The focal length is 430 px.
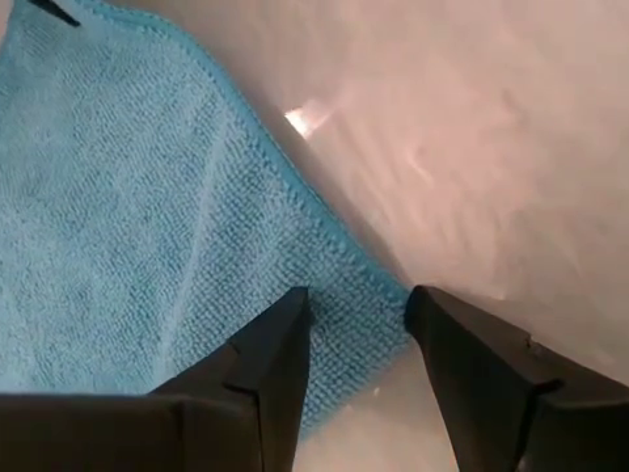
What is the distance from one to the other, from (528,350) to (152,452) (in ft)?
0.20

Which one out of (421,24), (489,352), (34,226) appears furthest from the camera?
(34,226)

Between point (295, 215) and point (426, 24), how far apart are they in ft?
0.19

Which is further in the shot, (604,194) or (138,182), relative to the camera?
(138,182)

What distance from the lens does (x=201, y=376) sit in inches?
2.46

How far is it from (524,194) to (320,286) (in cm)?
5.4

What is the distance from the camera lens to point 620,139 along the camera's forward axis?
8.5 centimetres

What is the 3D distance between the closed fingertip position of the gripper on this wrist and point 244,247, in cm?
3.9

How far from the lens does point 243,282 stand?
0.397ft

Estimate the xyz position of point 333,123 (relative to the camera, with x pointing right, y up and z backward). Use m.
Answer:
(0.005, 0.029, -0.111)

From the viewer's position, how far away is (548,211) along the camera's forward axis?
91mm

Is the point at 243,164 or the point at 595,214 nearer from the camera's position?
the point at 595,214

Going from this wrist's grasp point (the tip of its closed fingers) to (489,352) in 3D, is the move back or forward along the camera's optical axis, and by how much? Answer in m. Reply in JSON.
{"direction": "back", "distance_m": 0.039}

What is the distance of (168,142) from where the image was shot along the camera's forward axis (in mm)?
132

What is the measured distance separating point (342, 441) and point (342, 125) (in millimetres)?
84

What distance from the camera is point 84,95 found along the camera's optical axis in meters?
0.15

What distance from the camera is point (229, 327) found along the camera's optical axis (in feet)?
0.40

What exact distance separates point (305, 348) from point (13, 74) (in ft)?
0.51

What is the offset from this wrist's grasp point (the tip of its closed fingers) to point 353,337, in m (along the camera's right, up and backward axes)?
(-0.003, -0.006, -0.001)

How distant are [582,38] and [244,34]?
3.37 inches

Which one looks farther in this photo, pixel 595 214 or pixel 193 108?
pixel 193 108

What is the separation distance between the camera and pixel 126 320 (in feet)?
0.45

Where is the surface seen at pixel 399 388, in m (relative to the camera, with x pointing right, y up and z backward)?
(0.022, -0.039, -0.108)

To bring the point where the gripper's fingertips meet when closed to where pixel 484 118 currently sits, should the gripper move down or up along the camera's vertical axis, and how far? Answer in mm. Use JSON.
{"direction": "up", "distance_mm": 47}

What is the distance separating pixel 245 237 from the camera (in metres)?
0.12

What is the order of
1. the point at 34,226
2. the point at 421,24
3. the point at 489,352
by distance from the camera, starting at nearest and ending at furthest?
the point at 489,352 < the point at 421,24 < the point at 34,226

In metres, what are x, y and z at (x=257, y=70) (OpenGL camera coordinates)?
(-0.016, 0.047, -0.121)
